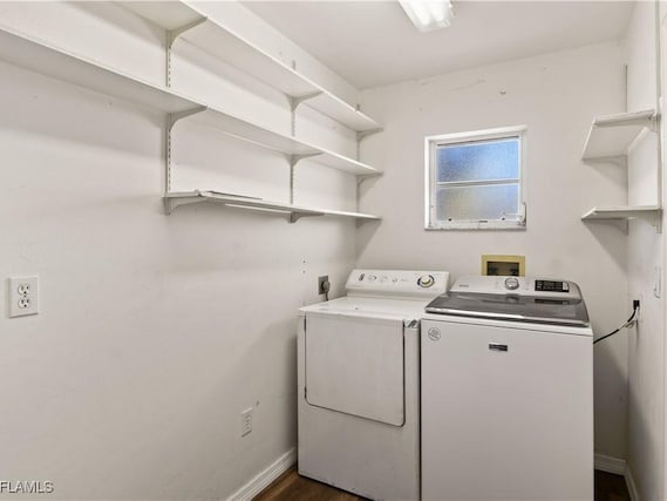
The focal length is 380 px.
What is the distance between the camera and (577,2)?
1.79 metres

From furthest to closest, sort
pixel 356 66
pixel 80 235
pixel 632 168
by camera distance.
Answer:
pixel 356 66, pixel 632 168, pixel 80 235

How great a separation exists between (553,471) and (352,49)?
2.39 metres

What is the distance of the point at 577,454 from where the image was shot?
57.8 inches

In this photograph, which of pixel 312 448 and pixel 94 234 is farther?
pixel 312 448

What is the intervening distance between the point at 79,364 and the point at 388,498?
1521 millimetres

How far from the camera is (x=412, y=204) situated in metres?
2.69

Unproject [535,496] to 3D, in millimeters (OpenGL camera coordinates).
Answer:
(843, -1027, -1545)

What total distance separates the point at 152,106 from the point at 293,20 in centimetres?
98

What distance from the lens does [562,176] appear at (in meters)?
2.23

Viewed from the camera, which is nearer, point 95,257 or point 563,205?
point 95,257

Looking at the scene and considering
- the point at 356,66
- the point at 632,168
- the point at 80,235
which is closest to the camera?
the point at 80,235

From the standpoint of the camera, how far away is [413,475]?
1.81 metres

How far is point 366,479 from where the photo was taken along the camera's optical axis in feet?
6.31

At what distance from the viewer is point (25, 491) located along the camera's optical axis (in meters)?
1.15

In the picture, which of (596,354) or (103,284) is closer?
(103,284)

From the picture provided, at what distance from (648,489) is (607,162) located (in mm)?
1647

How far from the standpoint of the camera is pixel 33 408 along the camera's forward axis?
3.81 ft

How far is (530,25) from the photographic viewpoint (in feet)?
6.53

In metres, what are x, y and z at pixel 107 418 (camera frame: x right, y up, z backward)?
(-0.79, -0.59, -1.35)

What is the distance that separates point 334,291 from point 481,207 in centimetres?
116

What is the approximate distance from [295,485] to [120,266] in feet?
4.92

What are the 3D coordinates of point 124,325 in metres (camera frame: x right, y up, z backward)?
(-0.76, -0.27, -1.40)
